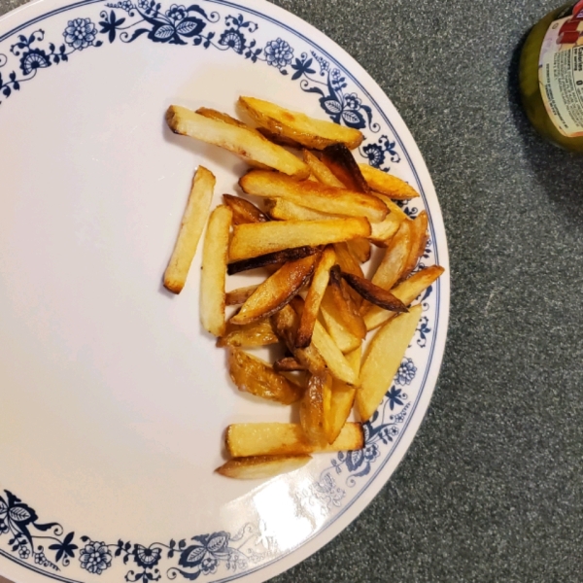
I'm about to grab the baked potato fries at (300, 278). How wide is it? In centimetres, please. Roughly 11.4 centimetres
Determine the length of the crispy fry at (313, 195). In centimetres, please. Roughly 6.3 centimetres
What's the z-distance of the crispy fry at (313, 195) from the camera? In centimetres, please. Roughly 34.1 centimetres
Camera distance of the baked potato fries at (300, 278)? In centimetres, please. Roughly 34.1 centimetres
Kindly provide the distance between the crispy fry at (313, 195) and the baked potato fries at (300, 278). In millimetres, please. Roughly 35 millimetres
